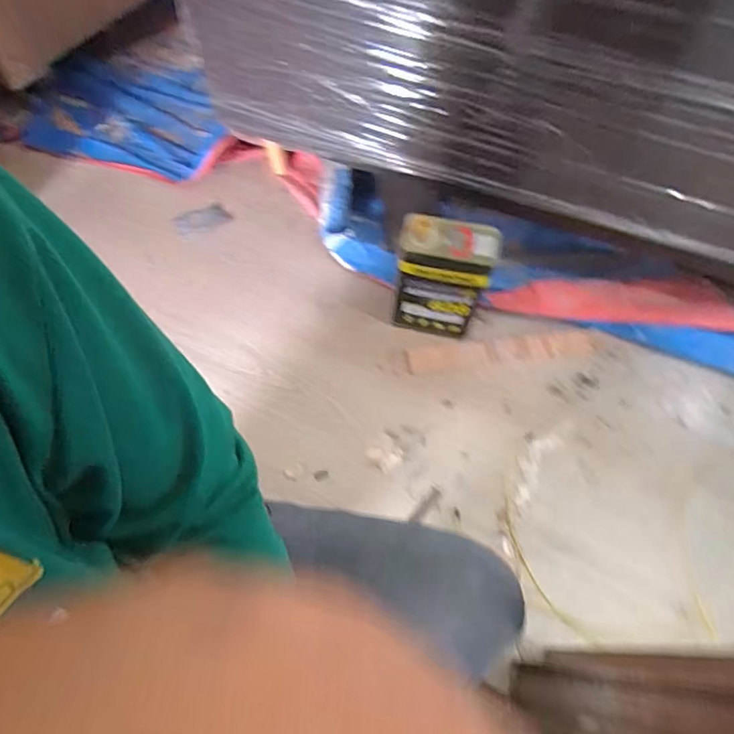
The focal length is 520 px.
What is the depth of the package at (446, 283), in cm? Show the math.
Endpoints: (453, 219), (432, 334)
Physical size ≈ 23.1 cm
Apparent size = sqrt((453 - 432)^2 + (334 - 219)^2) = 117 px
Depth = focal length * physical size / apparent size = 520 * 23.1 / 117 = 102.7 cm
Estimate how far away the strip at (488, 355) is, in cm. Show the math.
Endpoints: (405, 362), (595, 342)
Physical size ≈ 40.2 cm
Apparent size = sqrt((595 - 405)^2 + (362 - 342)^2) = 191 px
Depth = focal length * physical size / apparent size = 520 * 40.2 / 191 = 109.4 cm
